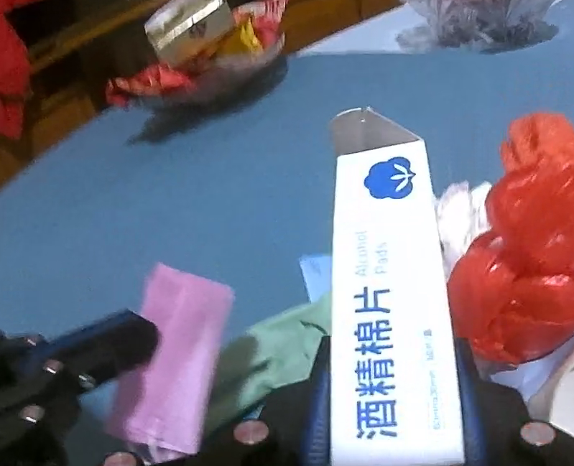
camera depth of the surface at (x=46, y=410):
10.8 centimeters.
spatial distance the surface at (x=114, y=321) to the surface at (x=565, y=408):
16.4 centimeters.
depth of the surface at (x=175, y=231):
40.0 centimeters.
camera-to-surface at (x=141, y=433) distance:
15.5 centimeters.
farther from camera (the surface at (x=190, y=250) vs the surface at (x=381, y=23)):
The surface at (x=381, y=23).
